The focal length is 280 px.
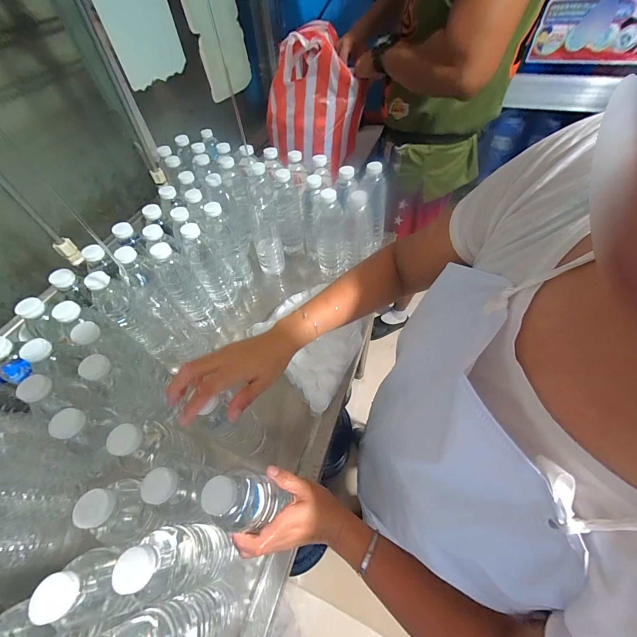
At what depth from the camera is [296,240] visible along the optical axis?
2.372 feet

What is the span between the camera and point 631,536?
0.136 m

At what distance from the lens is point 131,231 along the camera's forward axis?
515mm

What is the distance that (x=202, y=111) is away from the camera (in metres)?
0.846

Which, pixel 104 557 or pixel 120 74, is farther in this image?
pixel 120 74

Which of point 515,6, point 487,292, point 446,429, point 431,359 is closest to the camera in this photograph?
point 446,429

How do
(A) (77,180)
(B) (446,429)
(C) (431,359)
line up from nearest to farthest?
(B) (446,429) → (C) (431,359) → (A) (77,180)

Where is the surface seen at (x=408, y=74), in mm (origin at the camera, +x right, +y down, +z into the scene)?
(207, -561, 651)

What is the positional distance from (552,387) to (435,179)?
880mm

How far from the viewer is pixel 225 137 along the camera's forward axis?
2.917ft

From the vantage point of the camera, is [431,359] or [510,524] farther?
[431,359]

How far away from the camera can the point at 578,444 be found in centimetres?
16.0

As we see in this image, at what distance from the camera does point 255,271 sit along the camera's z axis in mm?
764

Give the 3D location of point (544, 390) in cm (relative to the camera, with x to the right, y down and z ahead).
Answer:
(14.3, 4.6, 17.9)

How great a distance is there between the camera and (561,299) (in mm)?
186

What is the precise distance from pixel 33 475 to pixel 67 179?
598 millimetres

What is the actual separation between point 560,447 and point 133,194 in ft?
3.188

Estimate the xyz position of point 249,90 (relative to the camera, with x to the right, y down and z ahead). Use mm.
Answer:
(-245, -814, 1007)

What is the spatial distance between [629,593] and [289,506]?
29.1 centimetres

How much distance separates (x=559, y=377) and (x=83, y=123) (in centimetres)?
107.9

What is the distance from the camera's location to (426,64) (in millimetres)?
626

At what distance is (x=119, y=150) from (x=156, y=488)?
801 mm

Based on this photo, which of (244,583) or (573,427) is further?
(244,583)
